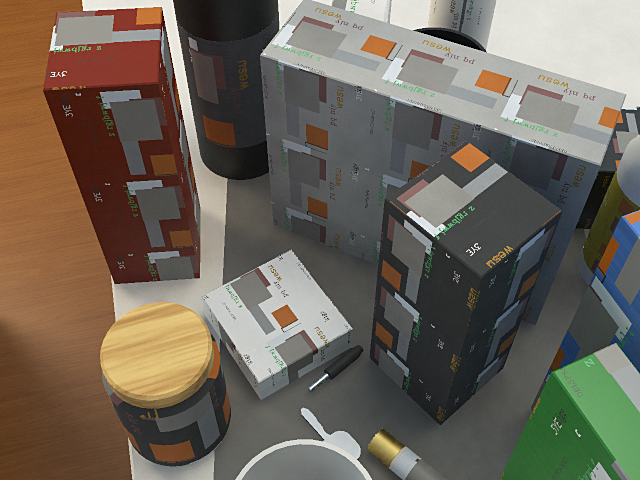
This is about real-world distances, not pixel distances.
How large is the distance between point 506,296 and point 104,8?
561 millimetres

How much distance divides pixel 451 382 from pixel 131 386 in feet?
0.643

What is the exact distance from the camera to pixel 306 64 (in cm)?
52.0

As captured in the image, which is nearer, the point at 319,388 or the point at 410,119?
the point at 410,119

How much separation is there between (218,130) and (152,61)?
0.171 m

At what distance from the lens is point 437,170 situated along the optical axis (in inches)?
18.18

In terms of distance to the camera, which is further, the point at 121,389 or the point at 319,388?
the point at 319,388

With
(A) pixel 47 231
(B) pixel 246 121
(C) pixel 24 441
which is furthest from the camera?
(A) pixel 47 231

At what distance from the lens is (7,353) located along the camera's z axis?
131.5 cm

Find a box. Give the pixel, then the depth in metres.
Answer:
[406,115], 0.509 metres

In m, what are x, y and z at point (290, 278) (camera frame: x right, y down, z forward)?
(-0.022, 0.029, 0.606)

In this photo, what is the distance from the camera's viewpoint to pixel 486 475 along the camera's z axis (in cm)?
54.6

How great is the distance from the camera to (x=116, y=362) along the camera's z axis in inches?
18.98

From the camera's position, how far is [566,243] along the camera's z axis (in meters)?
0.531

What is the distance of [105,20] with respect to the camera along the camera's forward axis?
510 mm

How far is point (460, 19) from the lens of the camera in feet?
2.168

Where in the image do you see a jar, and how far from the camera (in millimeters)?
(166,383), 474 millimeters

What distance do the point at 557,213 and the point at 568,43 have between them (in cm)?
42.0

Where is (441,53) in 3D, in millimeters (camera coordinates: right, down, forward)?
(78, -120, 526)
